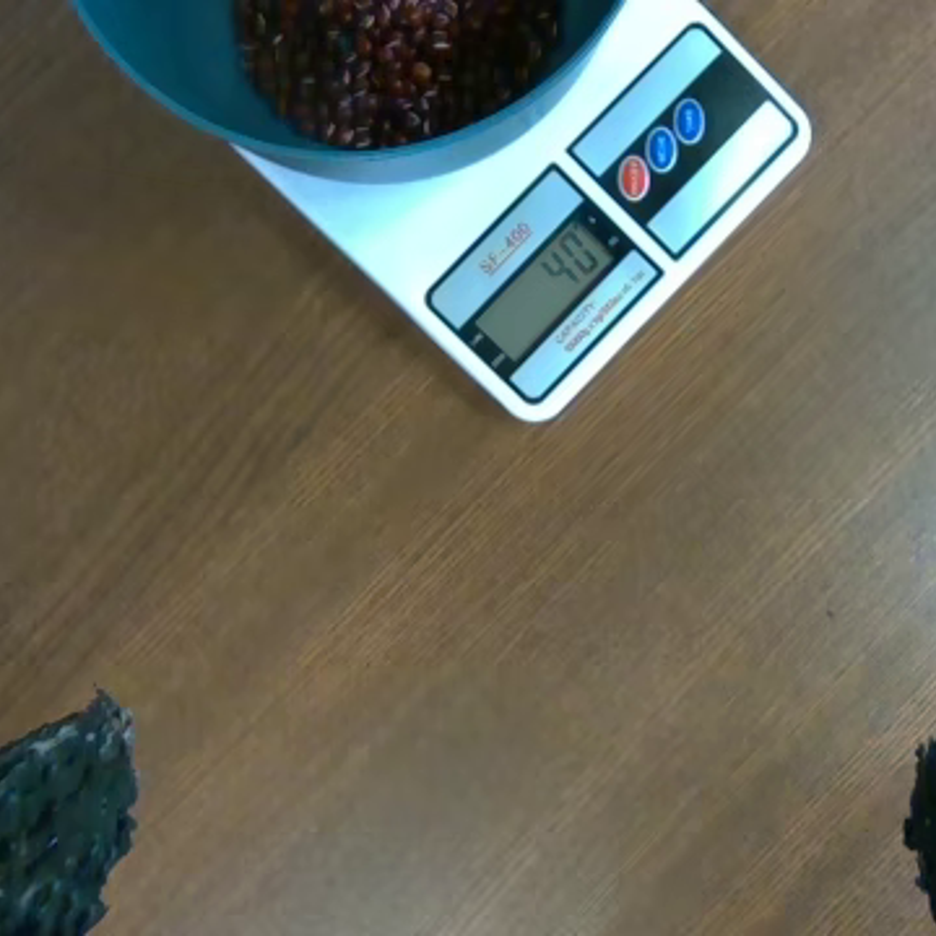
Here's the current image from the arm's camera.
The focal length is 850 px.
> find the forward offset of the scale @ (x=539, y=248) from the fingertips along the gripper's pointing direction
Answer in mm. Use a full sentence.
The forward offset of the scale @ (x=539, y=248) from the gripper's fingertips along the gripper's pointing direction is 234 mm.
